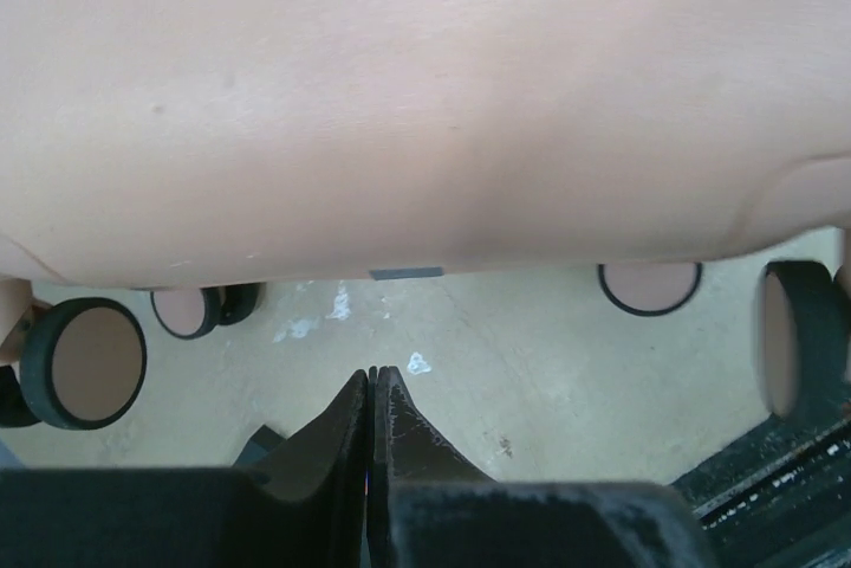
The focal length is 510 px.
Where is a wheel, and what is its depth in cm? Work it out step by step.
Position in the image: (85, 346)
Edges: (83, 298), (83, 428)
Apparent size = 428 - 298 = 130 px
Physical size ≈ 5.2 cm
Depth = focal length * physical size / apparent size = 510 * 5.2 / 130 = 20.4 cm
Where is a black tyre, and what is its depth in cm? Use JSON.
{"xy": [805, 318], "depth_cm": 15.0}
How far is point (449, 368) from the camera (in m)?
0.36
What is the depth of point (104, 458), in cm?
43.0
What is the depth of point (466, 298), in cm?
35.3
